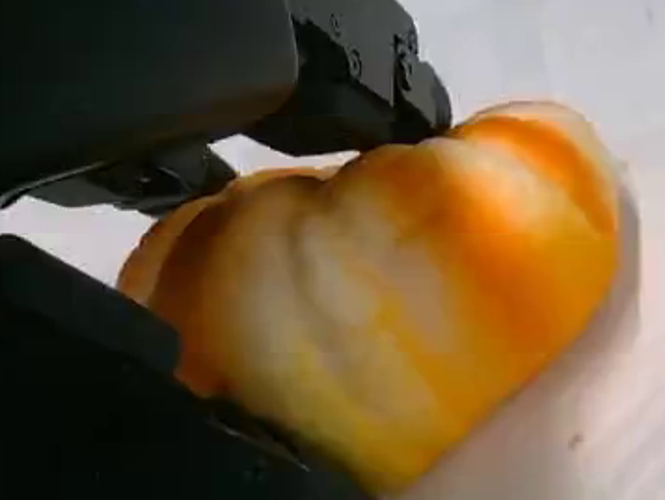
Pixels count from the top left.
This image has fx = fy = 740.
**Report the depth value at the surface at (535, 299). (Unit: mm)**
It's roughly 132 mm from the lens.

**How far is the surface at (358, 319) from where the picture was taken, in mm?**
Roughly 122 mm from the viewpoint.

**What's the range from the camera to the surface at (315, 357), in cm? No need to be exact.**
I'd say 12 cm.

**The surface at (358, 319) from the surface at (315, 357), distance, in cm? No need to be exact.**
Best guess: 1 cm.

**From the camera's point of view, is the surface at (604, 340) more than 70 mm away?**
yes

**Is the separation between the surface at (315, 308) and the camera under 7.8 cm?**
no

